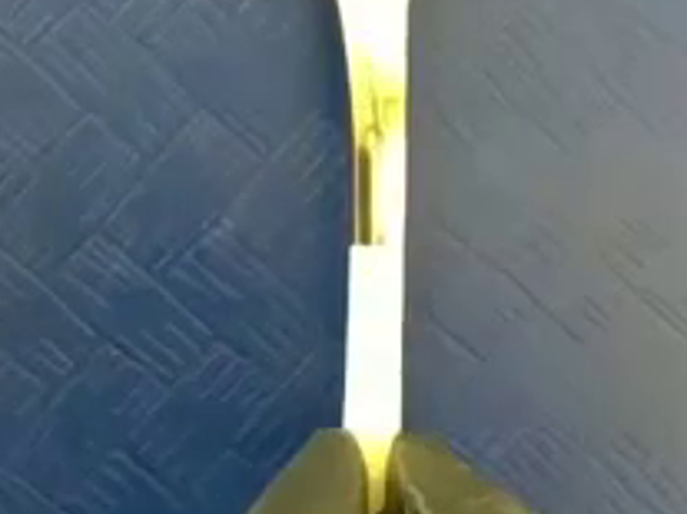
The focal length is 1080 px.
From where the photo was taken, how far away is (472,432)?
0.405 feet

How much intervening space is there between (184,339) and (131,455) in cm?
1.4

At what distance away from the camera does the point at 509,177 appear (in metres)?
0.124

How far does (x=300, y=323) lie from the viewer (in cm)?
12.1

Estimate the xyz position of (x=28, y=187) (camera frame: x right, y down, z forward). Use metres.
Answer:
(-0.034, -0.007, 0.113)

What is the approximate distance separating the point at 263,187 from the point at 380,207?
1.3 centimetres

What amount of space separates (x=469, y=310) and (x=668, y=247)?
0.084 ft

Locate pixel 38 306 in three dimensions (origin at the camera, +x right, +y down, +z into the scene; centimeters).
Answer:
(-3.3, 0.5, 11.3)

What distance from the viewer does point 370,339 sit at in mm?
120

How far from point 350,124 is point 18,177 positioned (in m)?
0.036

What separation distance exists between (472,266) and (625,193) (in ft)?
0.067

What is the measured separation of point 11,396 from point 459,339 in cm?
5.0

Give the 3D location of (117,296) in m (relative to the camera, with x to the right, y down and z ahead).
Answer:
(-0.025, 0.004, 0.116)

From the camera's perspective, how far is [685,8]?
12.7 cm

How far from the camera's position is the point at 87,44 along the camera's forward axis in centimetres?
11.4

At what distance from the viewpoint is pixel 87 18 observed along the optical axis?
0.375 feet

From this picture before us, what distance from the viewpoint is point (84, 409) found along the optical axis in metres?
0.115

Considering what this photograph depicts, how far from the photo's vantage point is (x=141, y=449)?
4.59 inches
